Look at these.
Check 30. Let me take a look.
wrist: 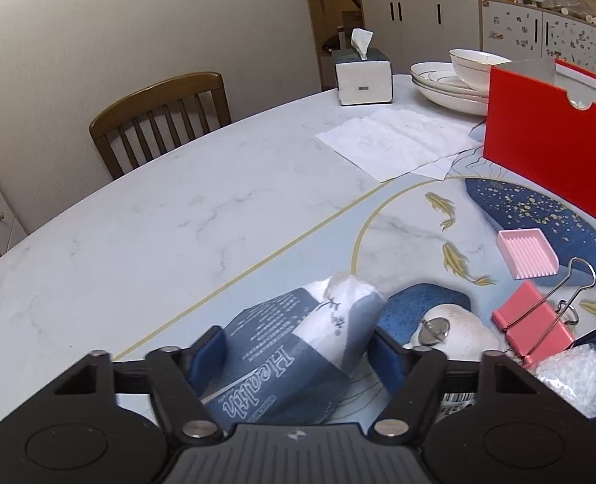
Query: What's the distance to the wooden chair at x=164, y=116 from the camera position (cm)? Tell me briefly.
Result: About 96.7 centimetres.
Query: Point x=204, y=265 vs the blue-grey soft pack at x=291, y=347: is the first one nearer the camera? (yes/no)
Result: No
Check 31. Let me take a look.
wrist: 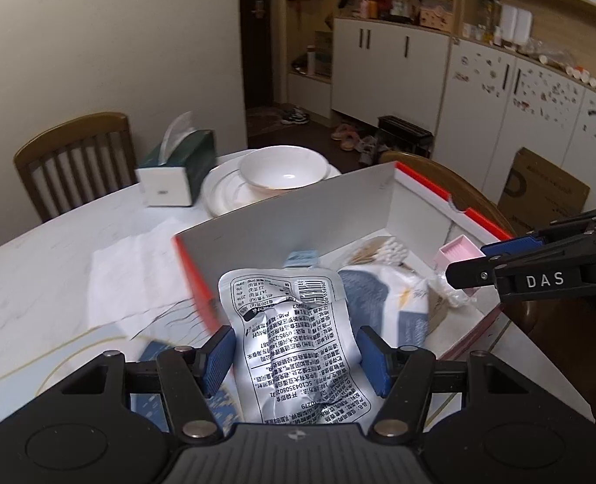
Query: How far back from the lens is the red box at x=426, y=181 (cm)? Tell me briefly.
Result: About 35.4 centimetres.
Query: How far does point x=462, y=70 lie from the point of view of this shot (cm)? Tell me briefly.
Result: 150.9 centimetres.
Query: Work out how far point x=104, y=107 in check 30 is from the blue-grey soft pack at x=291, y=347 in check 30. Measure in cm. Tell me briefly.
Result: Somewhere around 104.6 centimetres.
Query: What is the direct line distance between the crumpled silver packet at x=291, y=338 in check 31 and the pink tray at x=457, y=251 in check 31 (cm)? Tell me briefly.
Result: roughly 16.0 centimetres
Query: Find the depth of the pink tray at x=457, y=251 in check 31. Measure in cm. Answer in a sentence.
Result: I'd estimate 23.3 centimetres.
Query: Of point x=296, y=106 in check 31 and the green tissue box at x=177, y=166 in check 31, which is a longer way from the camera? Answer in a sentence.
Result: That would be point x=296, y=106 in check 31.
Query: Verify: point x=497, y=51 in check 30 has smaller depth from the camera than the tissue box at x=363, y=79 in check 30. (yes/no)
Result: No
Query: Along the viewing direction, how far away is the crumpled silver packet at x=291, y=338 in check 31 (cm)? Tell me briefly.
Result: Maybe 14.4 centimetres.
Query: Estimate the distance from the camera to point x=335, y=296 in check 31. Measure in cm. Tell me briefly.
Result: Looks like 16.9 centimetres.
